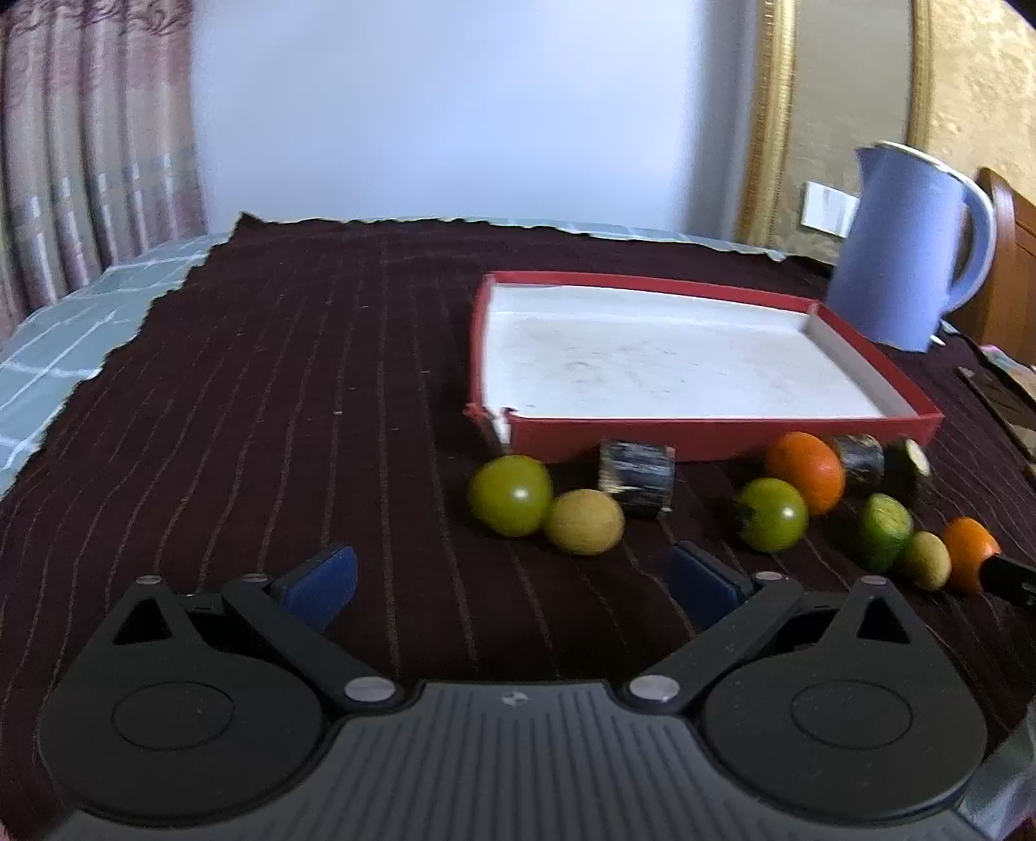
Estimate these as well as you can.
Query: Before I do anything, I need to know how wide the green fruit at (509,495) is.
Result: 3.2 centimeters
Query: From the camera's point of view, which is nearer: the dark cloth at (282,407) or the green fruit at (509,495)?
Result: The green fruit
Query: Work out how far the dark cloth at (282,407) is from the blue kettle at (893,284).
Result: 58.1 centimeters
Query: From the camera, how far is the blue kettle at (893,284)?
Result: 39.0 centimeters
